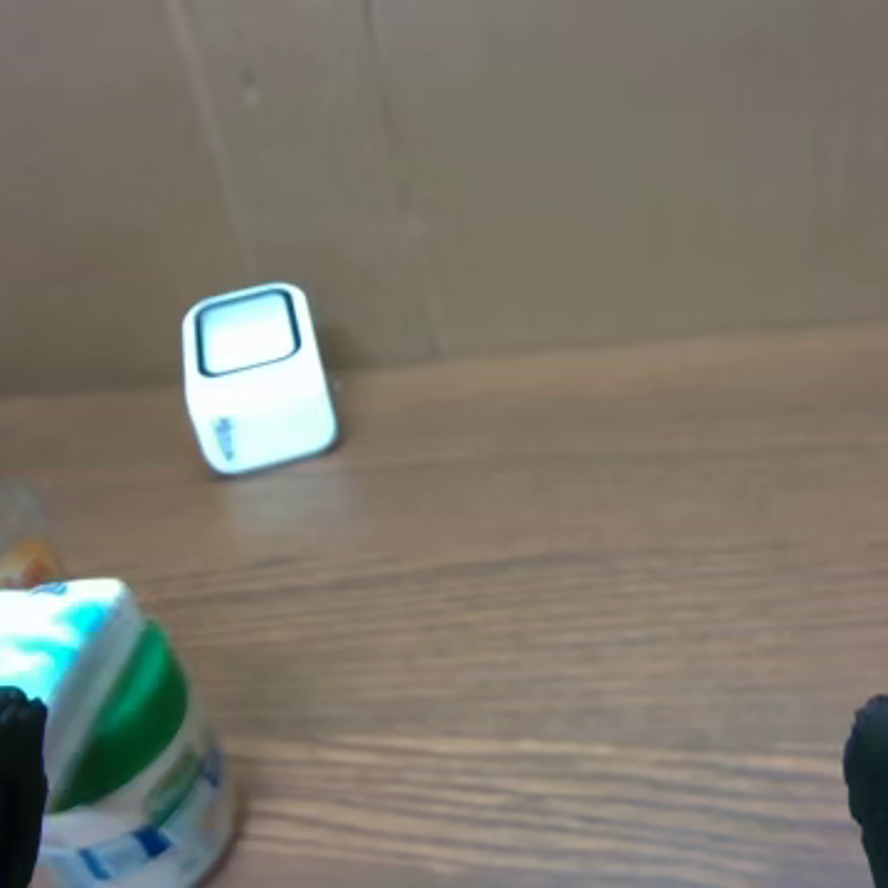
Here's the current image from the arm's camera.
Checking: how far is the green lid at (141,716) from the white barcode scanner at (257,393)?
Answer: Around 11.7 inches
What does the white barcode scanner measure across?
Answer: Around 3.5 inches
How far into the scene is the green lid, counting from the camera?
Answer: Around 9.8 inches
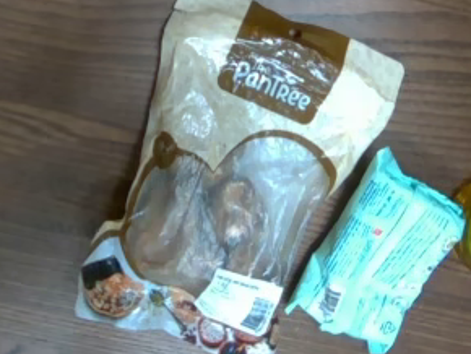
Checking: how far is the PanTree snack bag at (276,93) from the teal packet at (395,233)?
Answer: Around 4.6 inches
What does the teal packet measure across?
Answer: Around 2.8 inches
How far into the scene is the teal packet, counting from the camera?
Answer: Around 13.2 inches
